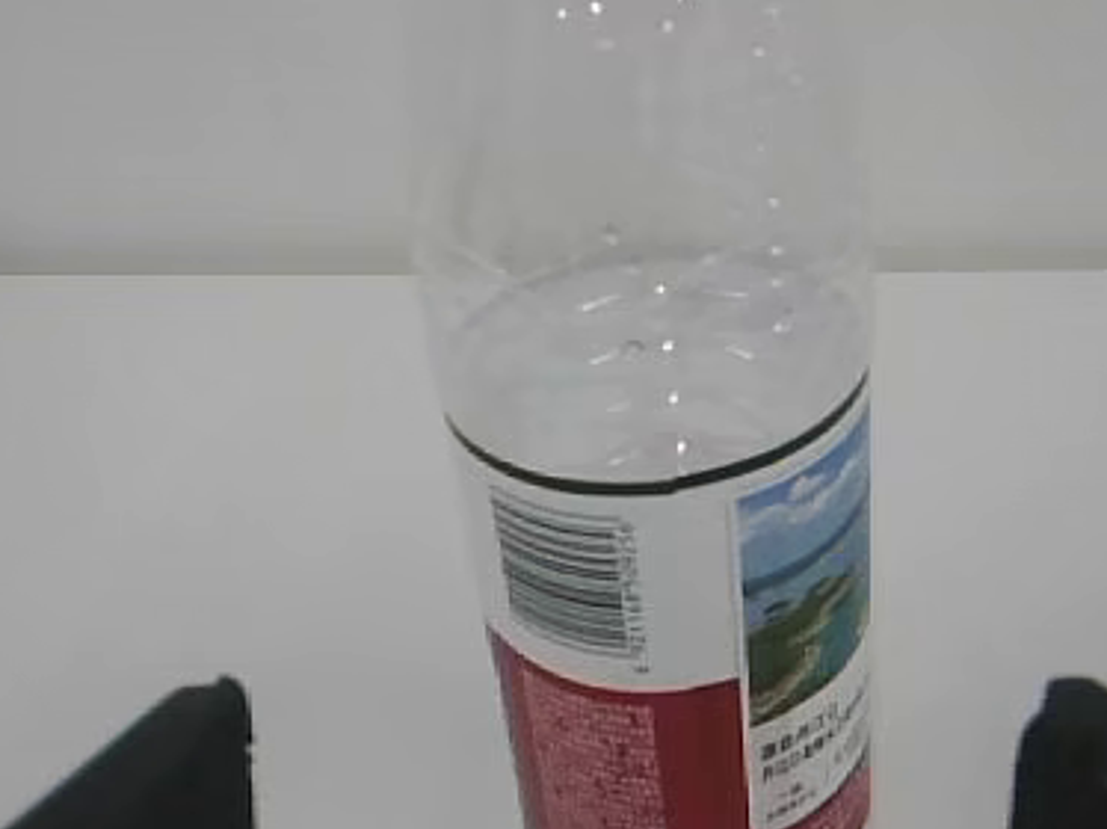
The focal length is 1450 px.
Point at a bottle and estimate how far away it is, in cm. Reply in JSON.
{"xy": [640, 253], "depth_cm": 18.2}
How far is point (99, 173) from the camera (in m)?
0.50
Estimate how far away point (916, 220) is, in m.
0.48
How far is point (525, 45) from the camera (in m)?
0.17
